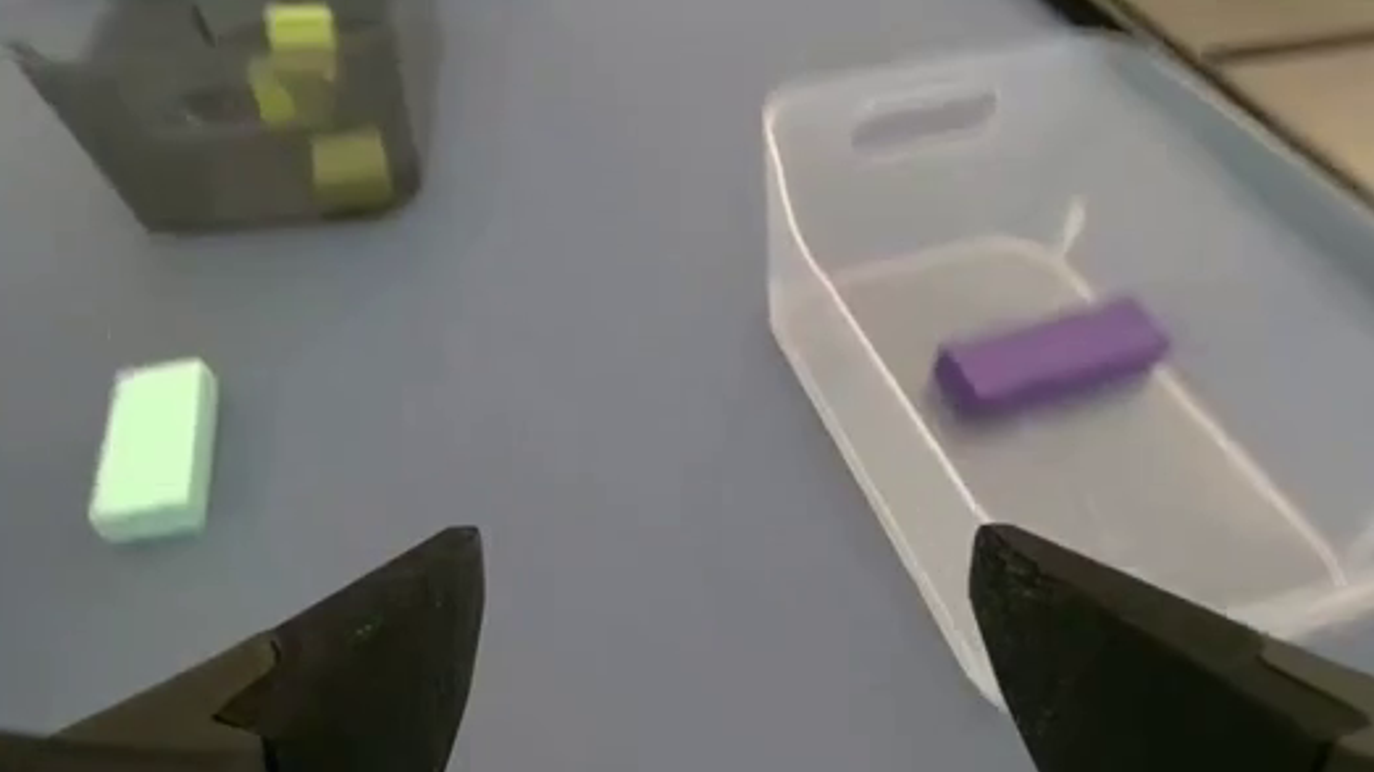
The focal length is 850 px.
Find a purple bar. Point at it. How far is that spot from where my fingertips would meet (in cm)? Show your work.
Where the fingertips would meet: pixel (725, 557), depth ≈ 10.9 cm
Purple bar: pixel (1057, 353), depth ≈ 27.7 cm
Ahead = object depth − fingertip depth = 27.7 − 10.9 = 16.8 cm
Right of the fingertips ≈ 12.5 cm
Down from the fingertips ≈ -3.8 cm
Distance = √(ahead² + right² + down²) = √(16.8² + 12.5² + (-3.8)²) = 21.3 cm
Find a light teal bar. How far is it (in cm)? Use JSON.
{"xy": [153, 450], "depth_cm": 26.3}
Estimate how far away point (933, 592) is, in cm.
23.7
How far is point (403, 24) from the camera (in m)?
0.325
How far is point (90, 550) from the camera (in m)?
0.262
